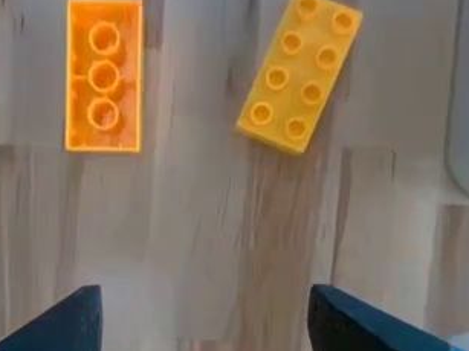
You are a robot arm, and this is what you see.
Suppose a fan blew on the orange block seen at (104,75) from the side that faces away from the centre of the picture. Which way would it get pushed, right or left?
Right.

Suppose a coordinate system puts the yellow block seen at (298,70) at a higher x than the orange block seen at (104,75). Toward which image side, right or left, does x increase?
Right.

